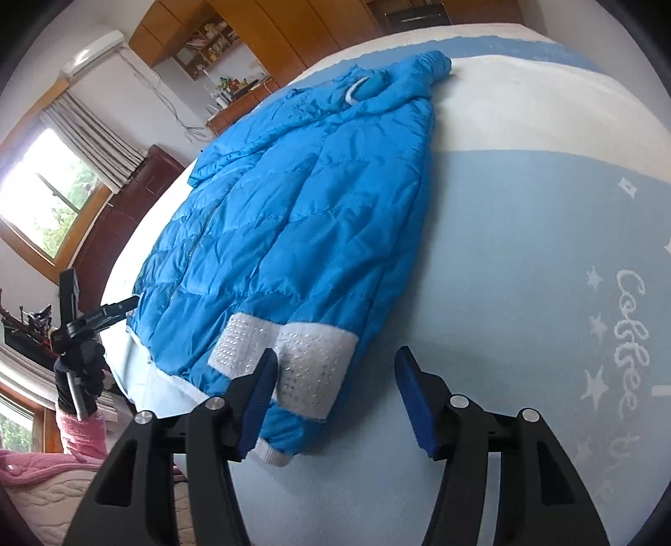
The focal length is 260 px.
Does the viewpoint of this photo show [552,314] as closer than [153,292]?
Yes

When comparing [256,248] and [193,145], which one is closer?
[256,248]

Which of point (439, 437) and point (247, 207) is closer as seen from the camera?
point (439, 437)

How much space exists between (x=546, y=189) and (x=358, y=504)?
0.217 m

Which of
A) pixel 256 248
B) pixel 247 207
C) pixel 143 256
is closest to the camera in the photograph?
pixel 256 248

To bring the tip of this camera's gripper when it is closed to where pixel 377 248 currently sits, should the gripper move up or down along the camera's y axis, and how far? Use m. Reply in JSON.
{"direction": "up", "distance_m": 0.056}

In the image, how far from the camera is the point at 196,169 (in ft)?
1.498

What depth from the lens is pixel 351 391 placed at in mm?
127

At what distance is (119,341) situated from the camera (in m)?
0.348

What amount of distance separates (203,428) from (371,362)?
0.091m

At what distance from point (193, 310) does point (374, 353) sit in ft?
0.502

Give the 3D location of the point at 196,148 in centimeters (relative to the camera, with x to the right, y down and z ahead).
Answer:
(-157.5, -153.6, 230.6)

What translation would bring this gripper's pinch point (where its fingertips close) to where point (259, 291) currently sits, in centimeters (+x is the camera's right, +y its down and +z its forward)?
(-5.1, -3.2, 3.1)

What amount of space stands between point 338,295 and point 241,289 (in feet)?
0.265

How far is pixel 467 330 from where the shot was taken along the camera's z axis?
0.114 meters

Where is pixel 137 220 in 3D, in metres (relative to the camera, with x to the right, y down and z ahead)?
(-1.847, -0.596, 1.821)

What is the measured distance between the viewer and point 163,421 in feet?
0.208

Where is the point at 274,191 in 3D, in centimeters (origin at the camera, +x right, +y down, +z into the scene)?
(-5.5, -8.2, 21.4)

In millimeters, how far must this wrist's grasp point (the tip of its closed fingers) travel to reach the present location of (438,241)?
89

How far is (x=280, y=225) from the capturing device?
0.192 meters

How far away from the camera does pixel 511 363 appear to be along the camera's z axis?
9.5 cm

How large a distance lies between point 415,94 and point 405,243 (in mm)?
200

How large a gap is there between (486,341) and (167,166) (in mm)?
2853

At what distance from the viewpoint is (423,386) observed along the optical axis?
0.083m

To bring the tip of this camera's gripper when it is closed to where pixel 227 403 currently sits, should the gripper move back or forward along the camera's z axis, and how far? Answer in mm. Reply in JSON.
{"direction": "back", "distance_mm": 57}

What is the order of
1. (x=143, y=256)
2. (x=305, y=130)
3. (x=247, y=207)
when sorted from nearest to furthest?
1. (x=247, y=207)
2. (x=305, y=130)
3. (x=143, y=256)

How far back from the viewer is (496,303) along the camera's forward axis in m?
0.112
